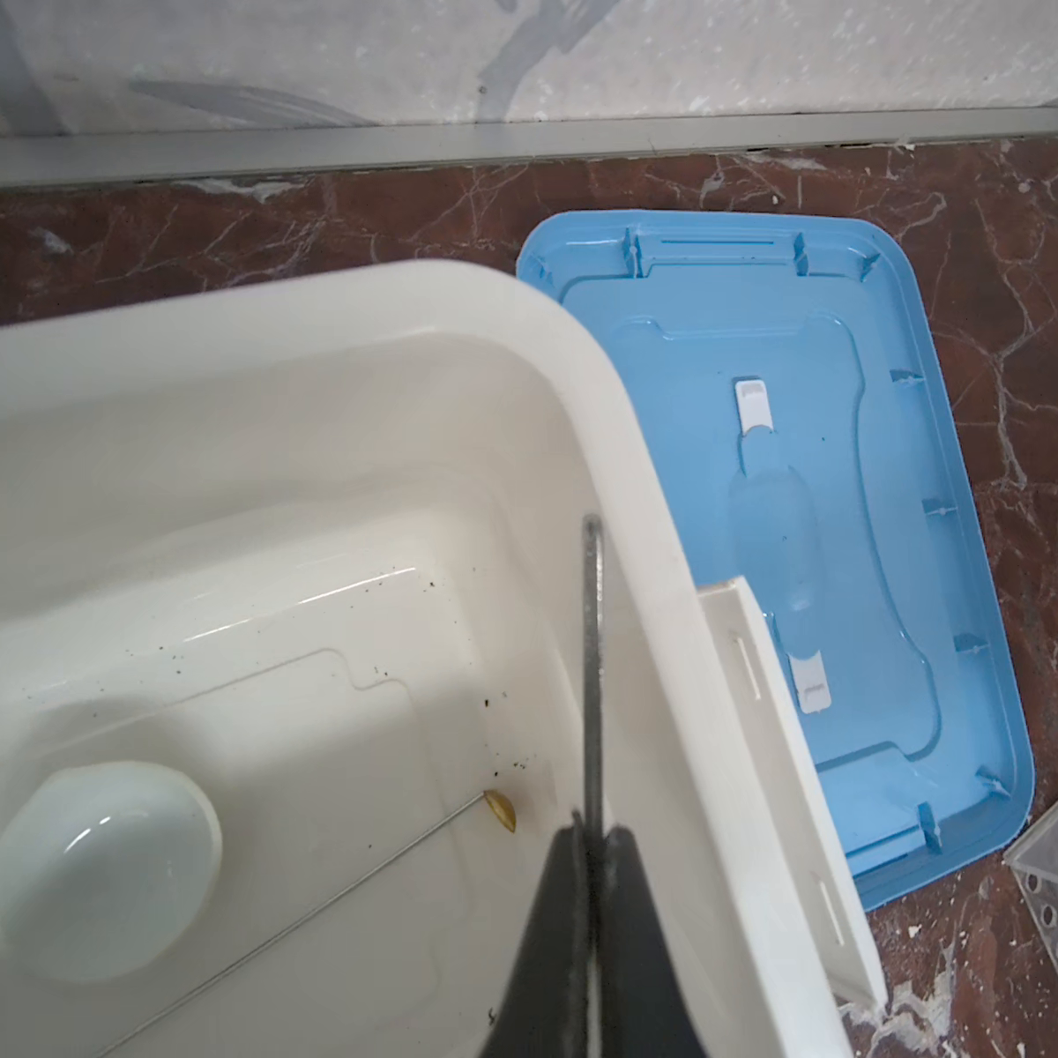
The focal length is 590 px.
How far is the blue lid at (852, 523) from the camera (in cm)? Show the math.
Real size ~ 35.9 cm
Edges: (682, 212), (1019, 828)
Size in pixels = sqrt((1019 - 682)**2 + (828 - 212)**2) = 702 px
Depth = focal length * real size / size in pixels = 590 * 35.9 / 702 = 30.2 cm
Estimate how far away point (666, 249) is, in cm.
32.1
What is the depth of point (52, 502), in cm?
11.8
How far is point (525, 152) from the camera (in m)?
0.327
